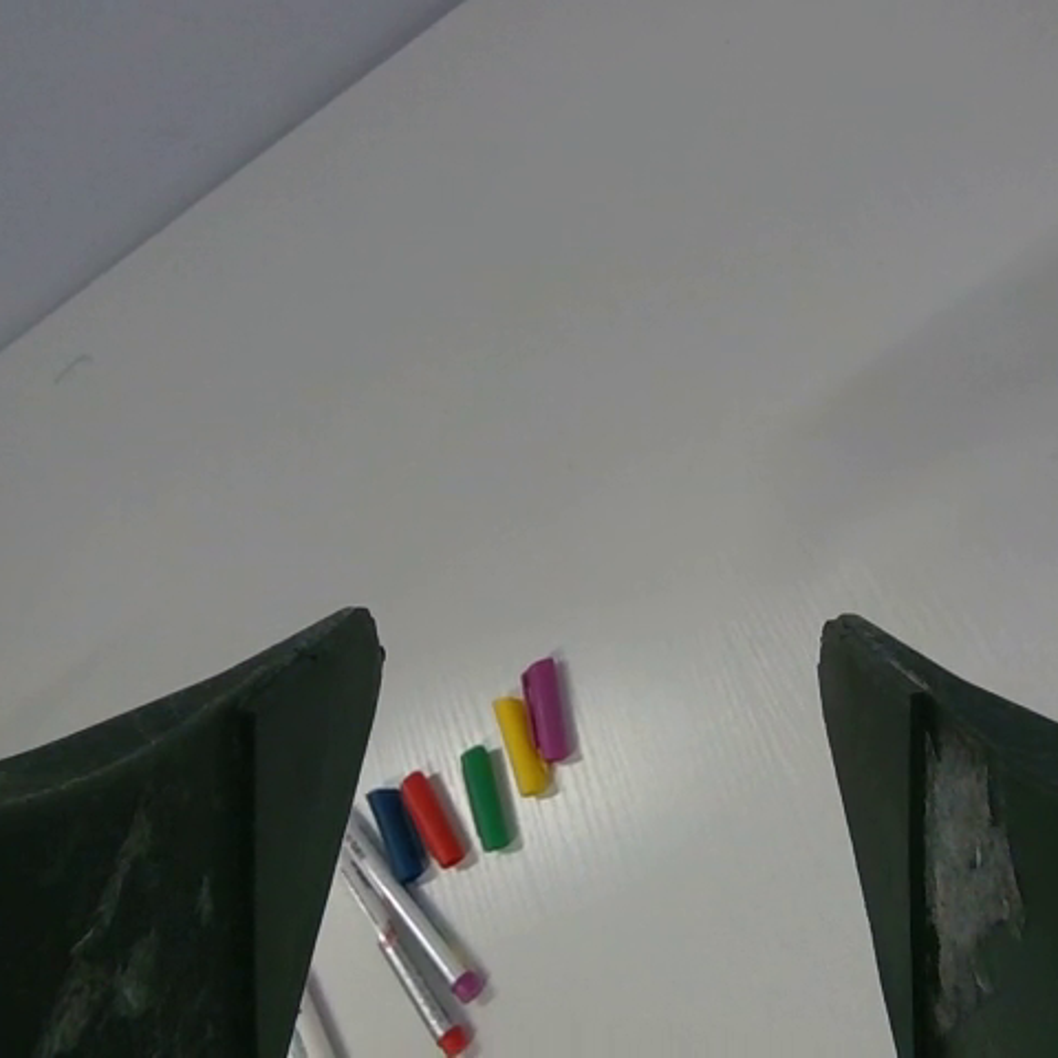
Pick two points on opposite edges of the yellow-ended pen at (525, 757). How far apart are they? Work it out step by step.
Physical size ≈ 4.2 cm
Opposite edges: (505, 696), (538, 795)
Apparent size = sqrt((538 - 505)^2 + (795 - 696)^2) = 104 px
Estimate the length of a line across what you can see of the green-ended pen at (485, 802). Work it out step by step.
Physical size ≈ 4.2 cm
Opposite edges: (472, 749), (497, 849)
Apparent size = sqrt((497 - 472)^2 + (849 - 749)^2) = 103 px
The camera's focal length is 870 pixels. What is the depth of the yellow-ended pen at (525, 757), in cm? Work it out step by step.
Distance = focal length * physical size / apparent size = 870 * 4.2 / 104 = 35.1 cm
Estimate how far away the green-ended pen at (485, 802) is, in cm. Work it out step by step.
Distance = focal length * physical size / apparent size = 870 * 4.2 / 103 = 35.5 cm
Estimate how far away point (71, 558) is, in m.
0.530
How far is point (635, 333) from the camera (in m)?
0.410
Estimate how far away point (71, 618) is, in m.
0.512
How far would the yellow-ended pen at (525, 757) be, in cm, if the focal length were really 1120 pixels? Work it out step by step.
Distance = focal length * physical size / apparent size = 1120 * 4.2 / 104 = 45.2 cm
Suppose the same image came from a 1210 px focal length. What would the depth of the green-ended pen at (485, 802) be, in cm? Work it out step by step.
Distance = focal length * physical size / apparent size = 1210 * 4.2 / 103 = 49.3 cm
